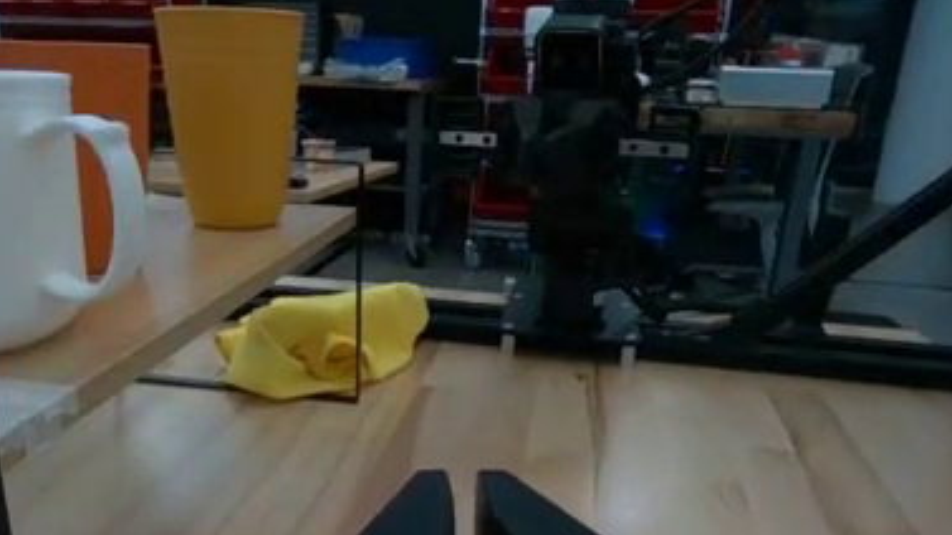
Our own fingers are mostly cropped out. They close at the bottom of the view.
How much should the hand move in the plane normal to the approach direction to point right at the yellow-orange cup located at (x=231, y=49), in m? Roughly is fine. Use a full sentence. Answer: To center the yellow-orange cup located at (x=231, y=49) on the tool axis, the gripper moves 0.11 metres left and 0.07 metres up.
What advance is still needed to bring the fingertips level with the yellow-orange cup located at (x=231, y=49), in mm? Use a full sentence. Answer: The yellow-orange cup located at (x=231, y=49) lies ahead of the gripper tips, along the gripper axis, by 400 millimetres.
